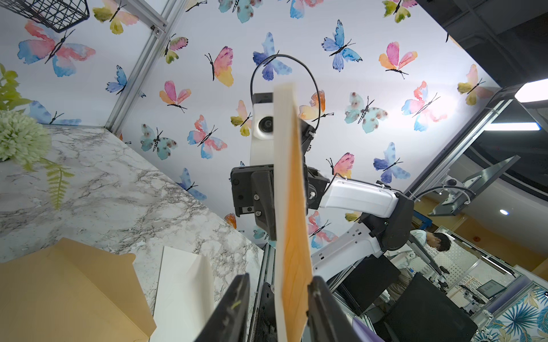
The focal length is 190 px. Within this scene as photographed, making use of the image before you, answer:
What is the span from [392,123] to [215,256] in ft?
2.390

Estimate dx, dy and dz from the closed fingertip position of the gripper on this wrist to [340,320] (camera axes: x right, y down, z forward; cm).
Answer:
(2.2, -0.2, -2.7)

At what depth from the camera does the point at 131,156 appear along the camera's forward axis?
67.0 cm

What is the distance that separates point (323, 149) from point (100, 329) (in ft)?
2.283

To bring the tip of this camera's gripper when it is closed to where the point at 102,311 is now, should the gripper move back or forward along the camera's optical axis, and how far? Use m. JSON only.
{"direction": "forward", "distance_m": 0.214}

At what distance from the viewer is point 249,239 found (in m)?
0.823

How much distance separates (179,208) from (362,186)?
550mm

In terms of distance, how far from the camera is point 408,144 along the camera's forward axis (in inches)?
27.50

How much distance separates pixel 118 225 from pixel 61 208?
101 millimetres

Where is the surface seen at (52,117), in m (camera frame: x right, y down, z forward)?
(-0.636, -0.152, 0.543)

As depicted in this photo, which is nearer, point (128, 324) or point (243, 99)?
point (128, 324)

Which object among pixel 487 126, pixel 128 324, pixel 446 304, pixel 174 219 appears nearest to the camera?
pixel 128 324

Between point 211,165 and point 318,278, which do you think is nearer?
point 318,278

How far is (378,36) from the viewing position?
639 mm

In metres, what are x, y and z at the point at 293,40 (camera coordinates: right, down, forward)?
(0.059, -0.434, 0.663)

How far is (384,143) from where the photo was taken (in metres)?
0.705

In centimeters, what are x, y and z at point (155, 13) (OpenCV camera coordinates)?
(-37.3, -46.4, 58.9)

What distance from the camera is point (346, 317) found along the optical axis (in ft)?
0.232

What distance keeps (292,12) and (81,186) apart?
772 mm

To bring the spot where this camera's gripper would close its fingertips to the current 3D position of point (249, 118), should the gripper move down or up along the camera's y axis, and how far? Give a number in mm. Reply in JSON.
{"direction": "up", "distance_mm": 248}

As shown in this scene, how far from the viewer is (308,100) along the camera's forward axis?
0.699m

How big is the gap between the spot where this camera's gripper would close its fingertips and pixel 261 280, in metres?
0.589

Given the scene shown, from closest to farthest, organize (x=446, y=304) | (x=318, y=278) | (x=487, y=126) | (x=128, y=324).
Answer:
1. (x=318, y=278)
2. (x=128, y=324)
3. (x=487, y=126)
4. (x=446, y=304)

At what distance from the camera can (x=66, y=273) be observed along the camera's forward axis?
31.7 cm

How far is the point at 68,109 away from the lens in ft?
1.857

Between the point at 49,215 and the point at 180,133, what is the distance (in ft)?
1.474

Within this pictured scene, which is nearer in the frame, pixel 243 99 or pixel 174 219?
pixel 174 219
